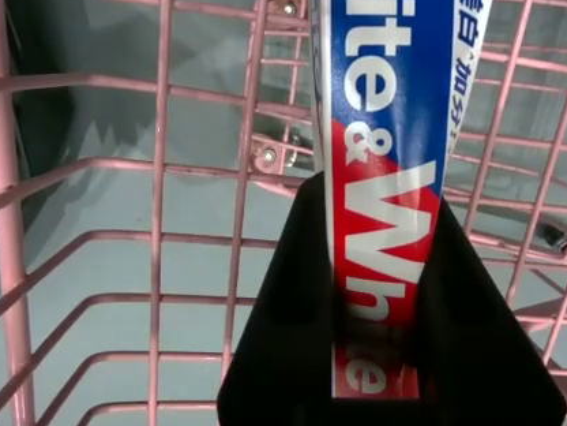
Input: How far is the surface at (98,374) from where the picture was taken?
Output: About 90.4cm
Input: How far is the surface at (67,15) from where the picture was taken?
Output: About 68.5cm
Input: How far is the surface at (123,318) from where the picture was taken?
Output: About 85.9cm
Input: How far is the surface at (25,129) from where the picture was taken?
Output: About 58.1cm
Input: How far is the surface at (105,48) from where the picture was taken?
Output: About 70.6cm
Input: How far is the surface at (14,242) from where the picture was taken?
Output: About 10.0cm
